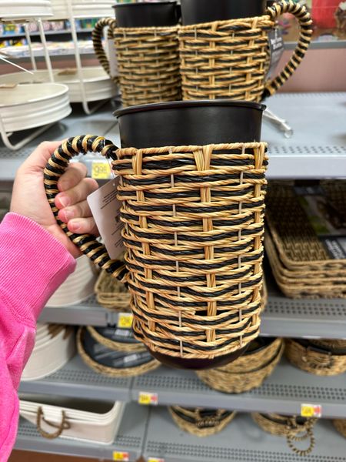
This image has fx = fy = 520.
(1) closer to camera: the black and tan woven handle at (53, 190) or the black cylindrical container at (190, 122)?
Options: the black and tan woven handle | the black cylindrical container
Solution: the black cylindrical container
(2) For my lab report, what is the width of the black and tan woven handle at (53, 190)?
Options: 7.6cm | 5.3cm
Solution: 7.6cm
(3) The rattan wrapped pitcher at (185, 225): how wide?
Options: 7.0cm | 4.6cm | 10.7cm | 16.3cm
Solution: 16.3cm
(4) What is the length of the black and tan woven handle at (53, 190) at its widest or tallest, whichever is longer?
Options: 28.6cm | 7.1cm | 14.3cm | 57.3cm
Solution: 14.3cm
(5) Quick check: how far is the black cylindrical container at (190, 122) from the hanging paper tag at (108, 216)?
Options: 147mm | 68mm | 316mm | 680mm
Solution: 147mm
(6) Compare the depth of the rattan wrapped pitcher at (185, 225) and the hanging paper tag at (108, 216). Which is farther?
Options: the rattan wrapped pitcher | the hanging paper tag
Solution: the hanging paper tag
